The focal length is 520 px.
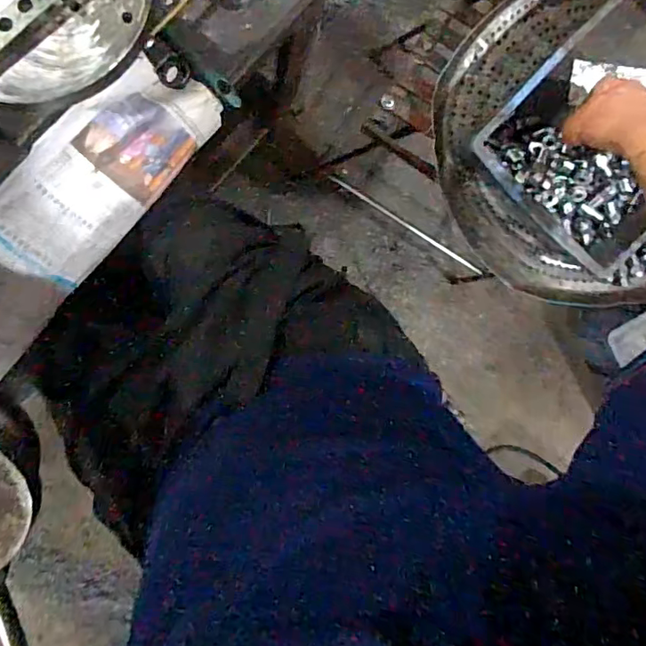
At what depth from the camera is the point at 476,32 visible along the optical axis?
54.0 centimetres

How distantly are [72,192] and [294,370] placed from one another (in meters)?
0.270

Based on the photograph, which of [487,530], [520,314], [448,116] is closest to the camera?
[487,530]

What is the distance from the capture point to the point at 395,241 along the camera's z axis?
1246 millimetres

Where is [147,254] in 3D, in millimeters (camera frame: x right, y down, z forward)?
(-191, -77, 552)

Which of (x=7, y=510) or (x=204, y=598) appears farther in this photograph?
(x=204, y=598)

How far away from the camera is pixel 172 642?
1.268 ft

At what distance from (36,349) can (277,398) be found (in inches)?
9.93

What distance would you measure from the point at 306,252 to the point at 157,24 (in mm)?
271

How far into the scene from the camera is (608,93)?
48.1cm

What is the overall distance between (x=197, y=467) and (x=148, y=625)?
11.2cm

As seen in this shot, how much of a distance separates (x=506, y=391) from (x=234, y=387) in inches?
39.57

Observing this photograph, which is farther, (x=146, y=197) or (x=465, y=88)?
(x=465, y=88)

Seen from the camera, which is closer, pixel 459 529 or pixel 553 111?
pixel 459 529

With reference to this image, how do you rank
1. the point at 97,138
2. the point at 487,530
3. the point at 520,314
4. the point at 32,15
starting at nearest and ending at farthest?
the point at 32,15 < the point at 487,530 < the point at 97,138 < the point at 520,314

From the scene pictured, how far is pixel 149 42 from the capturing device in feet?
1.516

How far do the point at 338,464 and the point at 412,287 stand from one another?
0.844 metres

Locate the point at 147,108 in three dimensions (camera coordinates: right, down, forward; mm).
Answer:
(-164, -200, 455)

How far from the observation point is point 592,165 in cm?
55.2

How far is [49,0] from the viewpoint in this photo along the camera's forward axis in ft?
1.073

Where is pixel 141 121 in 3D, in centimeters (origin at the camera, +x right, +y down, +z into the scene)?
(-16.8, -18.6, 45.3)

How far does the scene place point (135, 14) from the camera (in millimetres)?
347

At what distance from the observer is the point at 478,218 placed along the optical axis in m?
0.603
